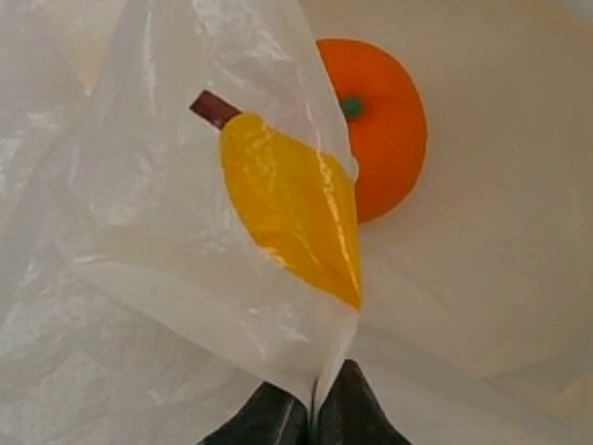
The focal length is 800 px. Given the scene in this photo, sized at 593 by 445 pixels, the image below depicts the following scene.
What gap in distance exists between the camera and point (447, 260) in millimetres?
338

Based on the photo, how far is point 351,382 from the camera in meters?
0.124

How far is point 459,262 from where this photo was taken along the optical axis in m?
0.338

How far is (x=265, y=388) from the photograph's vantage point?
0.122 metres

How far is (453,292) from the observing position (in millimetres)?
334

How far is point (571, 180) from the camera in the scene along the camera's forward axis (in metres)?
0.354

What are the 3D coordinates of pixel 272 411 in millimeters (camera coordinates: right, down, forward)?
(-3, 27, 112)

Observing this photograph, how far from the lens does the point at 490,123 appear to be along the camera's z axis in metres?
0.356

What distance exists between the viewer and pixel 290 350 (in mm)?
137

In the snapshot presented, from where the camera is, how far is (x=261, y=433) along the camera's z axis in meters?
0.102

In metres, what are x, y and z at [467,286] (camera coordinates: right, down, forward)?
(0.073, 0.028, 0.336)
